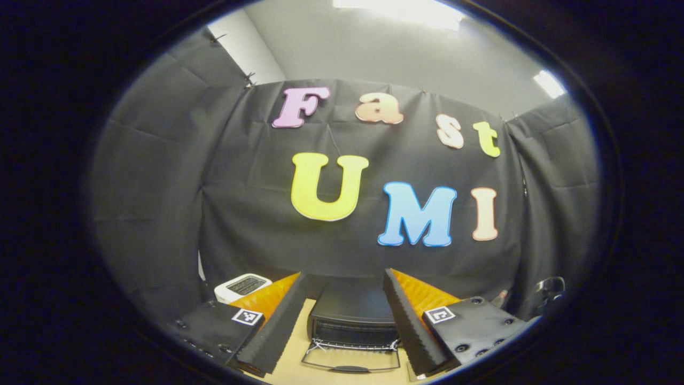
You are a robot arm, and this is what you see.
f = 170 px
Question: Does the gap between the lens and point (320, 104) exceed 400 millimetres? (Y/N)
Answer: Y

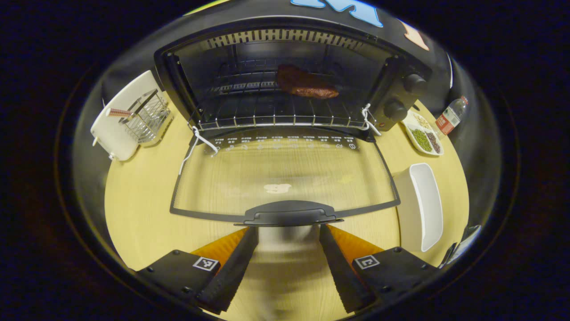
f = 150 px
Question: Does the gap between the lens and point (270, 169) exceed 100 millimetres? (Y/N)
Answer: Y

